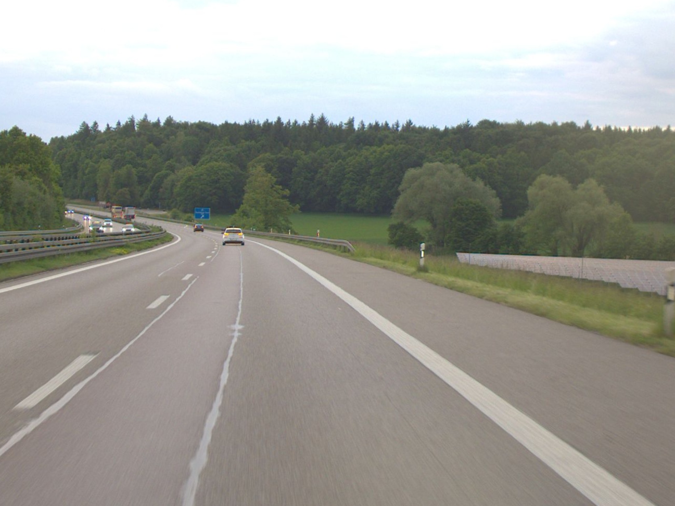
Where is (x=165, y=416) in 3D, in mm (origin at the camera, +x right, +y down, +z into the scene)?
(-1357, 1280, 13997)

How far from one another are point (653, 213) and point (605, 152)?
45.2 inches

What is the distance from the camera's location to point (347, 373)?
18181 millimetres

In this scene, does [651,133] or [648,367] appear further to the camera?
[651,133]

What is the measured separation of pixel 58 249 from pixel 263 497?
55.2 metres

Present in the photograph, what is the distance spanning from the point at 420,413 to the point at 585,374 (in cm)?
447

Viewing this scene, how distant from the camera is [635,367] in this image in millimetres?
19238

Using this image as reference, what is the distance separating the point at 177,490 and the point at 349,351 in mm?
11328

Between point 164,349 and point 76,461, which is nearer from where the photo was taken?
point 76,461

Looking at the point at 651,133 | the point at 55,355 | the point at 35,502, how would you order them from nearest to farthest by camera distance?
1. the point at 35,502
2. the point at 55,355
3. the point at 651,133

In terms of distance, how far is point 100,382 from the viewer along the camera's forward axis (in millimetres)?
17151

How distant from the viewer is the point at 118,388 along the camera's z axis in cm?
1634

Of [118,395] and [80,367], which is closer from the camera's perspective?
[118,395]

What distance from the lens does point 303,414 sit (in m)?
14.3

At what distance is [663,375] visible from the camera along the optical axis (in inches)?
722

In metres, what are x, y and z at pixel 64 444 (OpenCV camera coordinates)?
(-1.86, 1.30, 12.09)

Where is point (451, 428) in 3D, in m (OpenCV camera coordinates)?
(0.86, 1.31, 13.43)

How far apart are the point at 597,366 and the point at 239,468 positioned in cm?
899

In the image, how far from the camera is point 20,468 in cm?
1103

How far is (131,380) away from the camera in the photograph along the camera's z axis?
17112 millimetres

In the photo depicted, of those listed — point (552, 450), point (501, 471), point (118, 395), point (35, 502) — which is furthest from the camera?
point (118, 395)

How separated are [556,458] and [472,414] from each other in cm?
268

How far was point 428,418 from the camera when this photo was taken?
14038mm
